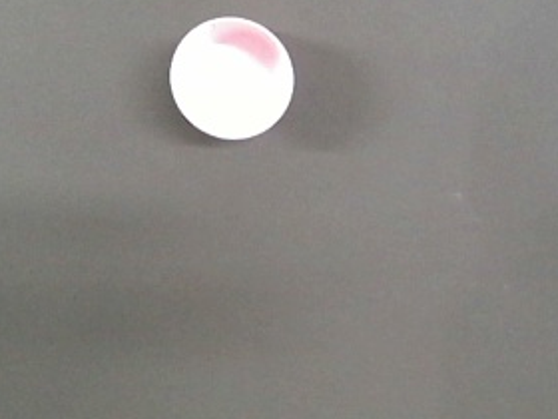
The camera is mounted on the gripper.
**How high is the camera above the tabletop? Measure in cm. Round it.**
About 57 centimetres.

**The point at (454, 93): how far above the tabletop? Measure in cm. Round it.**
About 0 centimetres.

